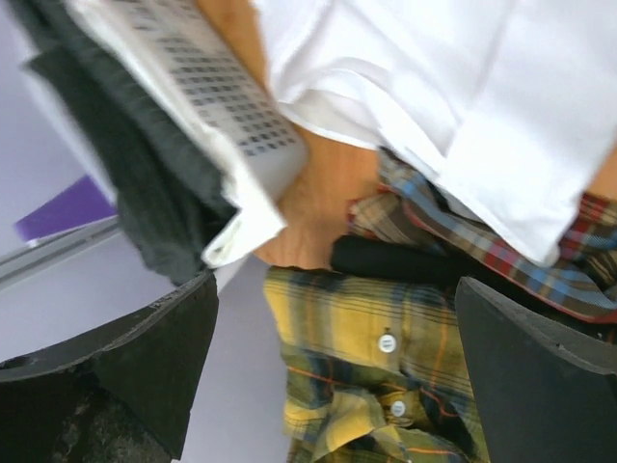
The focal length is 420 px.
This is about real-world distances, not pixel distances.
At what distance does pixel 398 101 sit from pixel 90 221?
0.414 meters

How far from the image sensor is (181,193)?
1.115 ft

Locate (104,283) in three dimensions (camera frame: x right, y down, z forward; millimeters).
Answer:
(-284, 72, 603)

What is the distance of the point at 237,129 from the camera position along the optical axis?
0.336 metres

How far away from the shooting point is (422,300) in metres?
0.284

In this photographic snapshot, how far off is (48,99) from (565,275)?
0.578m

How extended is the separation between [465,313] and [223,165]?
0.206 metres

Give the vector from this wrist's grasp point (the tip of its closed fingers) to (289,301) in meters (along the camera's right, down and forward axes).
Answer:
(-0.026, 0.041, 0.211)

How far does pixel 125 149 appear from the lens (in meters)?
0.316

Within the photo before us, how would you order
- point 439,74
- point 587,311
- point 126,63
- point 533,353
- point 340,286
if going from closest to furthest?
point 533,353 → point 587,311 → point 439,74 → point 126,63 → point 340,286

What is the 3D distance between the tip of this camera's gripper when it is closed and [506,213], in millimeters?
145

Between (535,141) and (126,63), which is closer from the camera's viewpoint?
(535,141)

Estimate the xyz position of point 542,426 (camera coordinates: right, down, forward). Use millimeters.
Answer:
(49, 41, 83)

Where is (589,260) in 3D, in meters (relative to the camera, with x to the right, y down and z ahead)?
(0.163, 0.017, 0.229)

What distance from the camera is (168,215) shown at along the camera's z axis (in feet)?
1.099

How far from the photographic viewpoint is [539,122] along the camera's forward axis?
0.223 metres

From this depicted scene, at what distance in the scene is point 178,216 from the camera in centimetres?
34.3

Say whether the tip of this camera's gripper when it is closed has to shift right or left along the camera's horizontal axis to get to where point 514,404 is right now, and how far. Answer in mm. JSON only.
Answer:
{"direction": "right", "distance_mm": 39}

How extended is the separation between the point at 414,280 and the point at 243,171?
0.479ft

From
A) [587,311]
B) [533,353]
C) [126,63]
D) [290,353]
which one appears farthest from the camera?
[290,353]

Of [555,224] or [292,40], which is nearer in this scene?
[555,224]

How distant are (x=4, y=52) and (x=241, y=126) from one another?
367mm

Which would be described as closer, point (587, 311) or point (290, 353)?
point (587, 311)

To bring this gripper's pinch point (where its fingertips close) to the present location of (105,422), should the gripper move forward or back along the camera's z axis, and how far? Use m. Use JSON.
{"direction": "back", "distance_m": 0.069}

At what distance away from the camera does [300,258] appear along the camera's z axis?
492 mm

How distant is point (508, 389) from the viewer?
0.099 metres

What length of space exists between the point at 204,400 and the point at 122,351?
420mm
